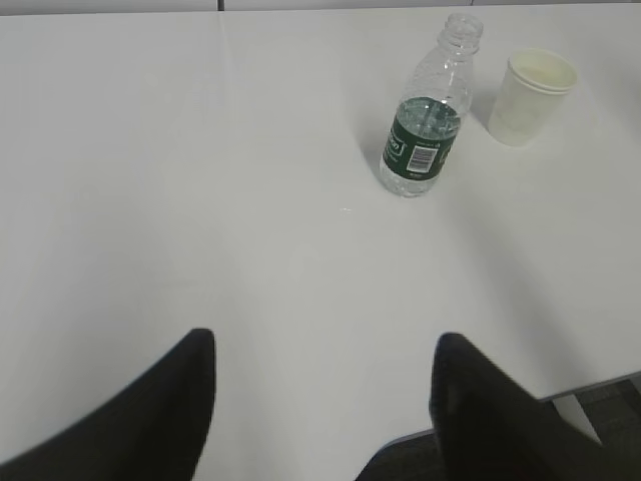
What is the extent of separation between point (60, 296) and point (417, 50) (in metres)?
0.490

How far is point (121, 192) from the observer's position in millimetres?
428

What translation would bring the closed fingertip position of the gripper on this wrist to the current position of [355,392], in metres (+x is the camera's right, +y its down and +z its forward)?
(0.021, 0.082, 0.225)

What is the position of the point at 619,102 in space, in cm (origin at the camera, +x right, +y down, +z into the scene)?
(36.6, -14.9, 61.0)

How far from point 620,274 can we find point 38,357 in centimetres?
46.8

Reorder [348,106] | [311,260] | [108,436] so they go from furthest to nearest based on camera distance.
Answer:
[348,106]
[311,260]
[108,436]

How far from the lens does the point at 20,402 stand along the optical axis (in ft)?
1.036

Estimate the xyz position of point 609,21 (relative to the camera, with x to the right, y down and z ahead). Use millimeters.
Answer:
(430, -301, 739)

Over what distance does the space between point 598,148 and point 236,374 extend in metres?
0.457

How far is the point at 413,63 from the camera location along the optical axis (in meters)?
0.607

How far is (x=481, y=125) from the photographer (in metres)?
0.546

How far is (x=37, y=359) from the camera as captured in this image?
13.13 inches

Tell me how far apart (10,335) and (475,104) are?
1.637ft

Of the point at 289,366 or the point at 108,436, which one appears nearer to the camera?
the point at 108,436

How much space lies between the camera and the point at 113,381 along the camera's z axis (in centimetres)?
33.1

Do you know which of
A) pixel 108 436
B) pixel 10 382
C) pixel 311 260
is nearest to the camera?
pixel 108 436

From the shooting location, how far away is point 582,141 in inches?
21.73

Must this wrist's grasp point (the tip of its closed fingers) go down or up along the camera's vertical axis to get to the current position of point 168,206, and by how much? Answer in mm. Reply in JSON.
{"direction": "up", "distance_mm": 50}

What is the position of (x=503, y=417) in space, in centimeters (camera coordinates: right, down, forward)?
(3.0, 3.2, 8.2)

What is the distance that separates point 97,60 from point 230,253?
29.1 cm

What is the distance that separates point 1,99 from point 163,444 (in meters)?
0.509

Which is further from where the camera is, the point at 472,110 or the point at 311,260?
the point at 472,110

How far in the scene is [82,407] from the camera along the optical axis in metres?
0.319

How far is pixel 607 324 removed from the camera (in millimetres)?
402

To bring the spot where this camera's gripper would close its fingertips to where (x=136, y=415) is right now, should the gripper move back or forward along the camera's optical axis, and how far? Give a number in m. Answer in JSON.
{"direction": "back", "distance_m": 0.040}

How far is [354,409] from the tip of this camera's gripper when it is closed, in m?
0.237

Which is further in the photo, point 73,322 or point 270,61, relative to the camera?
point 270,61
